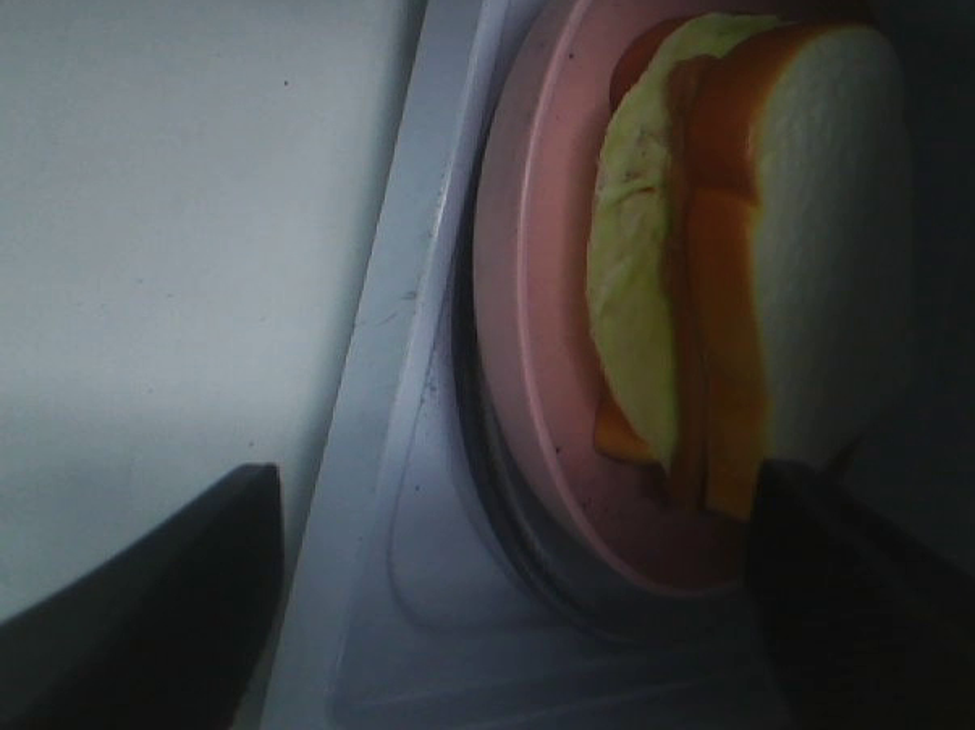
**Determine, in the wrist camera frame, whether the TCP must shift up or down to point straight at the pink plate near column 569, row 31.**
up

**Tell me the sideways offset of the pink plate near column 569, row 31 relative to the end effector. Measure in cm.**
right 1.3

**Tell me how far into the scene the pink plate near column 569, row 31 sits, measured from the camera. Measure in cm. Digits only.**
17.4

